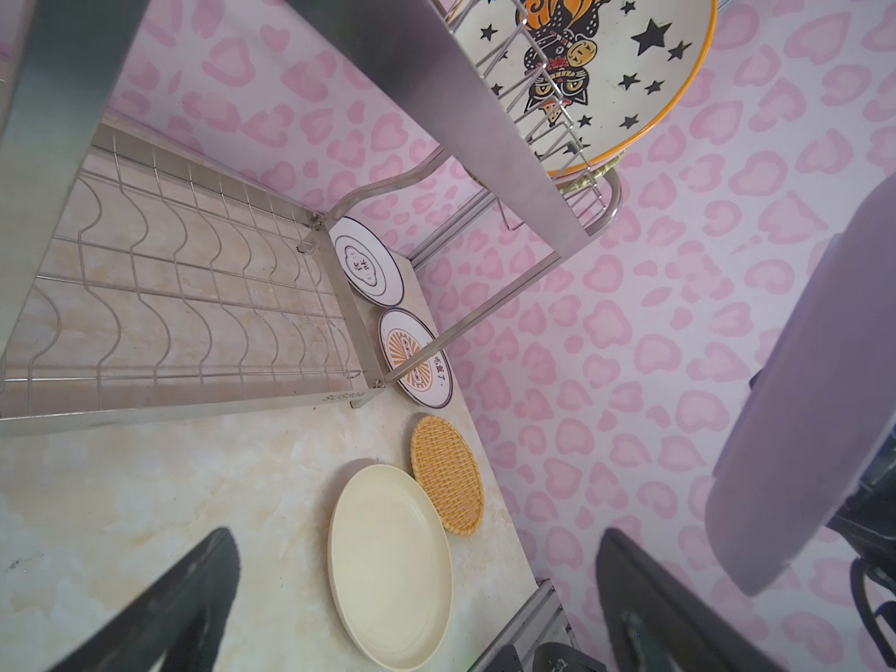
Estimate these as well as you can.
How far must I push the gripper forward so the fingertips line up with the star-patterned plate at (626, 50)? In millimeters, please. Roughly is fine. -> ~306 millimeters
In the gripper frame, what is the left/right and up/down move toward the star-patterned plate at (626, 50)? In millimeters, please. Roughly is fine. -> Right by 178 millimeters, up by 145 millimeters
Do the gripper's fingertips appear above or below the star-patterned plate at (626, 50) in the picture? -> Below
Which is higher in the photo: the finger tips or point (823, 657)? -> The finger tips
